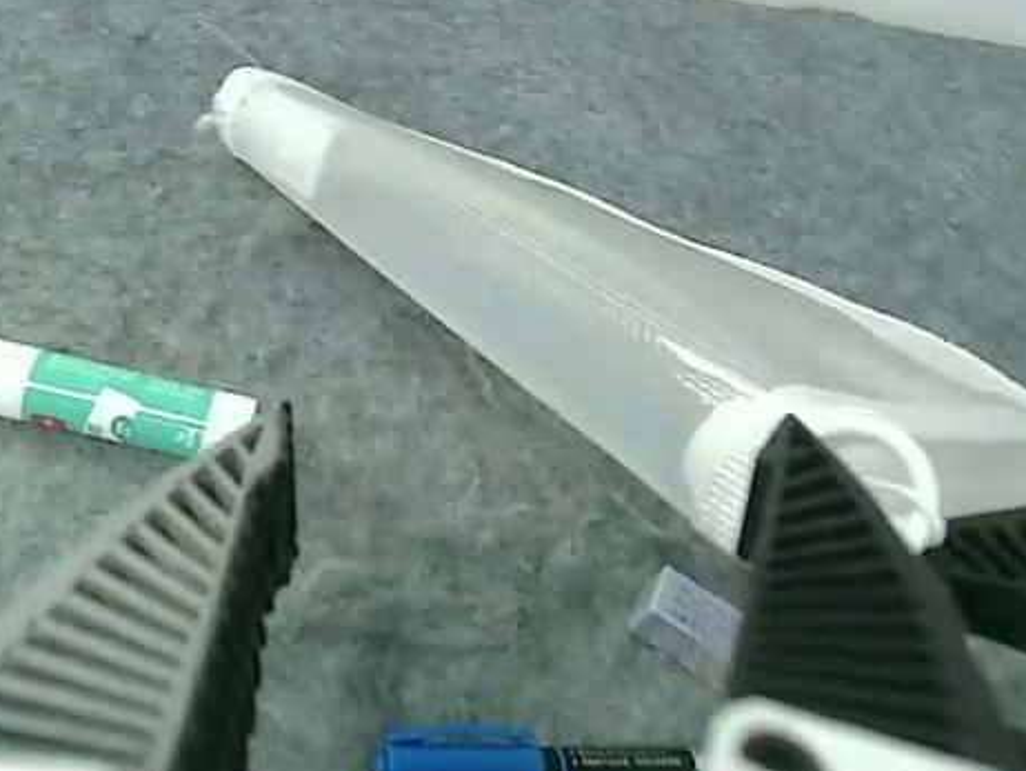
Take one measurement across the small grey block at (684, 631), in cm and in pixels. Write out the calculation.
Actual span ≈ 2.1 cm
Edge pixels: (668, 658), (709, 591)
Span in pixels = √((709 - 668)² + (658 - 591)²) = 79 px
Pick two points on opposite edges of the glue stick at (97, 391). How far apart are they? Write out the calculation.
Actual span ≈ 2.0 cm
Edge pixels: (88, 433), (104, 364)
Span in pixels = √((104 - 88)² + (433 - 364)²) = 71 px
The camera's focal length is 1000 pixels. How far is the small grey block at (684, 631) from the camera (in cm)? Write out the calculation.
Distance = focal length × actual span / span in pixels = 1000 × 2.1 / 79 = 26.6 cm
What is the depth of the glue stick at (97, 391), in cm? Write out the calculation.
Distance = focal length × actual span / span in pixels = 1000 × 2.0 / 71 = 28.2 cm
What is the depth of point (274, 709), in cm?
24.9
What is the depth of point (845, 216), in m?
0.398
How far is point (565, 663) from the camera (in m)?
0.273
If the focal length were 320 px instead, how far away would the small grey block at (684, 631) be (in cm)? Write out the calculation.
Distance = focal length × actual span / span in pixels = 320 × 2.1 / 79 = 8.5 cm
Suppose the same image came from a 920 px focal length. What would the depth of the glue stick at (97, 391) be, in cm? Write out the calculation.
Distance = focal length × actual span / span in pixels = 920 × 2.0 / 71 = 25.9 cm
